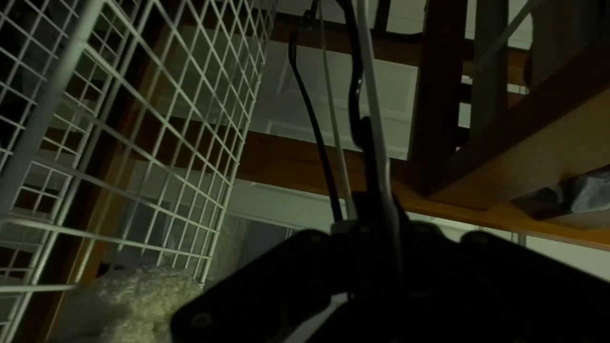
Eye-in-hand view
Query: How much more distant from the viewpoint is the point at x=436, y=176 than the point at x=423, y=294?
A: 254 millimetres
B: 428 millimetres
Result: B
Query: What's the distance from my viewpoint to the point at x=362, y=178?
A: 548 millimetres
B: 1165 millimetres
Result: A
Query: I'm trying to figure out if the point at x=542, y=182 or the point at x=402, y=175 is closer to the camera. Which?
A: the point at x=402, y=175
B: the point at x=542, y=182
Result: B
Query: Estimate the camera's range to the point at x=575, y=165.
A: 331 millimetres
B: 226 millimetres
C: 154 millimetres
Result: A
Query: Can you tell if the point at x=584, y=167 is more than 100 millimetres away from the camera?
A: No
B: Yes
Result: B
